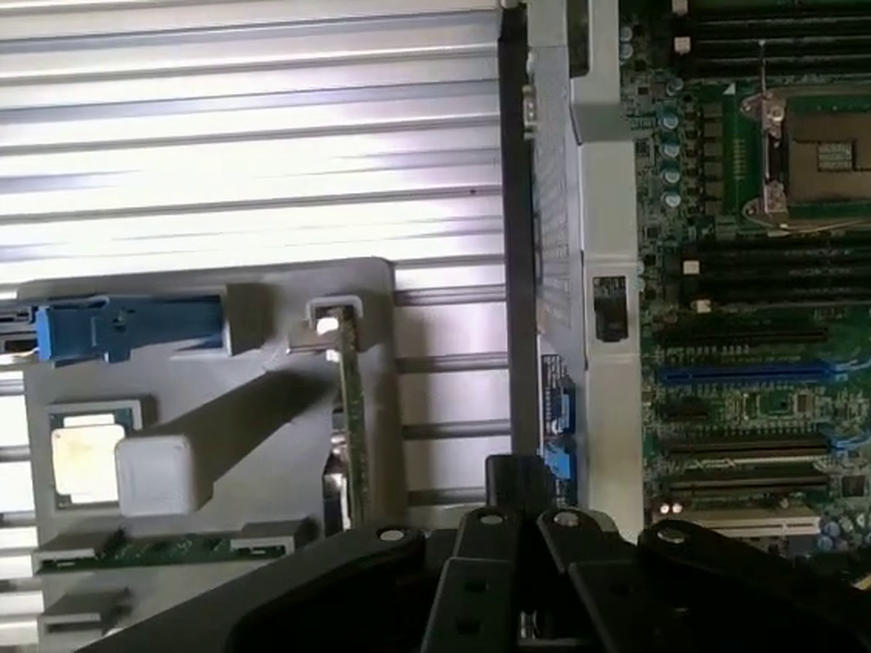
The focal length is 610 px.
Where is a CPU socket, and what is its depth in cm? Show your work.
Pixel: (843, 146)
Edge pixels: (834, 87), (838, 219)
Size in pixels = √((838 − 834)² + (219 − 87)²) = 132 px
Physical size ≈ 7.1 cm
Depth = focal length × physical size / size in pixels = 610 × 7.1 / 132 = 32.8 cm
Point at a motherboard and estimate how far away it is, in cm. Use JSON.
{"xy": [799, 115], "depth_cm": 32.5}
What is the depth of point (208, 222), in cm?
35.6
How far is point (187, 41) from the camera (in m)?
0.352
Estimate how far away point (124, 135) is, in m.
0.355
